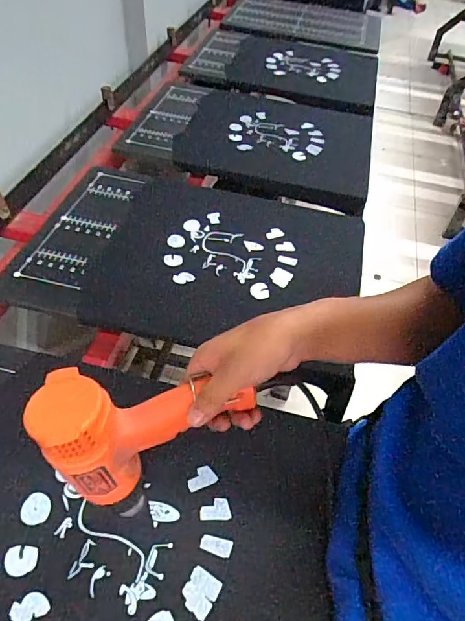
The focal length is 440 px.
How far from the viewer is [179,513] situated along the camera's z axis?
0.525 meters

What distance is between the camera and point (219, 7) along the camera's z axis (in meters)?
1.797

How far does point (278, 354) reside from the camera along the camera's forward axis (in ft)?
1.242

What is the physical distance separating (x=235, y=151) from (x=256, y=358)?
2.863ft

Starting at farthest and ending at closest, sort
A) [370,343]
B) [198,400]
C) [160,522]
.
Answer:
[160,522]
[370,343]
[198,400]

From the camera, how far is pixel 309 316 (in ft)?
1.300

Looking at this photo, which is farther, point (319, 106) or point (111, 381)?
point (319, 106)

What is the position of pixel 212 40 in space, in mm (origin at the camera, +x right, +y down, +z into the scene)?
(-66, -916, 1499)

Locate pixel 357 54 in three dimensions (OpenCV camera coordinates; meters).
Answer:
(0.471, -0.968, 1.647)

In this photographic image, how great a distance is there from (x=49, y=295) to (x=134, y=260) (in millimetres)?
155

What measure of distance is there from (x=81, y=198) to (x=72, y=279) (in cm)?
23.4

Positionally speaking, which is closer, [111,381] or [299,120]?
[111,381]

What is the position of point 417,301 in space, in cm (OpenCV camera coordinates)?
(18.2, -0.9, 42.7)

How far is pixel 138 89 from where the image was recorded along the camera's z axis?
1.226 metres

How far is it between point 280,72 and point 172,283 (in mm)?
1038

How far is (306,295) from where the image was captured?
2.598 feet

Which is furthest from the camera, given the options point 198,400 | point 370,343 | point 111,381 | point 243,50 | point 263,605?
point 243,50

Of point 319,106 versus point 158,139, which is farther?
point 319,106

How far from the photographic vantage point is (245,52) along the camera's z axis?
5.087 ft

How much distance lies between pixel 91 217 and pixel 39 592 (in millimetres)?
649

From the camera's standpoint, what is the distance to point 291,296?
2.592 feet

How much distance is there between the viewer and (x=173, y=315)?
2.525 ft

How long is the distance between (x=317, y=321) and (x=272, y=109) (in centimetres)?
105.7
